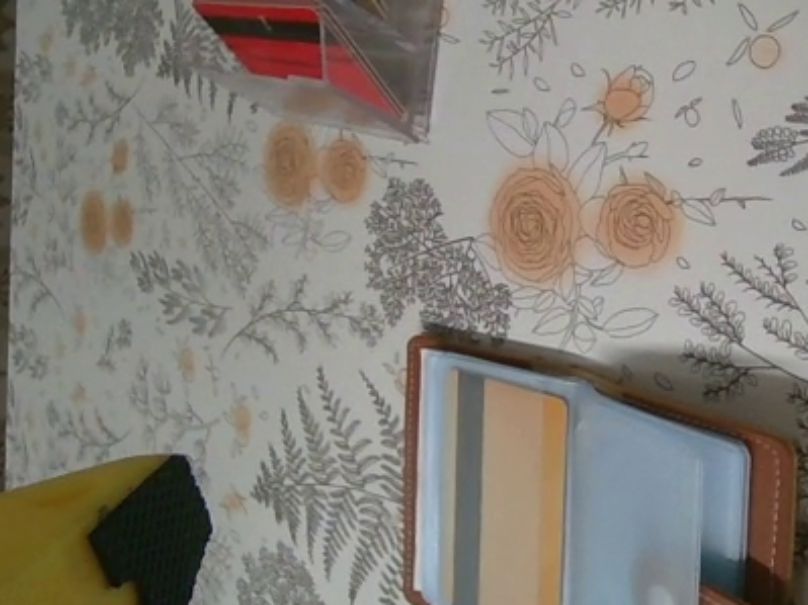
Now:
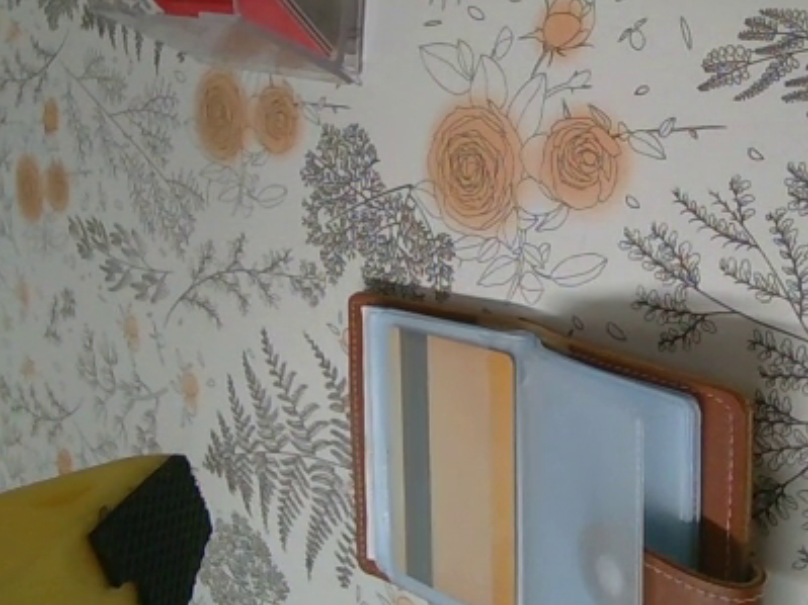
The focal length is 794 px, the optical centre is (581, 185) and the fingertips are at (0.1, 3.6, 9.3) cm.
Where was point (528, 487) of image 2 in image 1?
[580, 523]
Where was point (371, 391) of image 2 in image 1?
[426, 429]
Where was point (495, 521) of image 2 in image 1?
[542, 556]
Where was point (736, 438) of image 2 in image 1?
[782, 481]
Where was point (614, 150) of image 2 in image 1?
[667, 215]
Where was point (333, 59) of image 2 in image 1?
[404, 120]
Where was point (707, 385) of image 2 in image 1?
[756, 432]
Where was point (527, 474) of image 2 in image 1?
[579, 511]
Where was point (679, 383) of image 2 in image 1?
[729, 430]
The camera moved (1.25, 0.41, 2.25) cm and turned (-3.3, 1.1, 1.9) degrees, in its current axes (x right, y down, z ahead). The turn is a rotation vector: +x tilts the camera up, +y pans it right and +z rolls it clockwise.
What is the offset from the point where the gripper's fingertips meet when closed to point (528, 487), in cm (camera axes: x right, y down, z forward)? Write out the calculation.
Match in image 1: (580, 523)
Lens distortion: small
With the camera's turn undone = (580, 523) rotated by (3.3, -1.1, -1.9) degrees = (575, 470)
Disparity in x = 575 − 528 = 47 px
Pixels from centre = 575 − 581 = -6 px
Depth = (focal length × move right − pixels from centre × move ahead) ÷ disparity = (794 × 1.25 − (-6) × 2.25) ÷ 47 = (992.5 − (-13.5)) ÷ 47 = 1006 ÷ 47 = 21.4 cm
Right of the camera = (x − centre x) × depth ÷ focal length = (528 − 581) × 21.4 ÷ 794 = -1.4 cm
Down from the camera = (y − centre y) × depth ÷ focal length = (487 − 185) × 21.4 ÷ 794 = 8.1 cm
From the fingertips = (right, down, depth) − fingertips = (-1.4, 8.1, 21.4) − (0.1, 3.6, 9.3) = (-1.5, 4.5, 12.1) cm
Between the fingers? no
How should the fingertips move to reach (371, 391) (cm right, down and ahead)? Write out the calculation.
Match in image 1: (426, 429)
Lens distortion: small
With the camera's turn undone = (426, 429) rotated by (3.3, -1.1, -1.9) degrees = (420, 386)
Disparity in x = 420 − 371 = 49 px
Pixels from centre = 420 − 581 = -161 px
Depth = (focal length × move right − pixels from centre × move ahead) ÷ disparity = (794 × 1.25 − (-161) × 2.25) ÷ 49 = (992.5 − (-362.25)) ÷ 49 = 1354.75 ÷ 49 = 27.6 cm
Right of the camera = (x − centre x) × depth ÷ focal length = (371 − 581) × 27.6 ÷ 794 = -7.3 cm
Down from the camera = (y − centre y) × depth ÷ focal length = (391 − 185) × 27.6 ÷ 794 = 7.2 cm
From the fingertips = (right, down, depth) − fingertips = (-7.3, 7.2, 27.6) − (0.1, 3.6, 9.3) = (-7.4, 3.6, 18.3) cm
Between the fingers? no
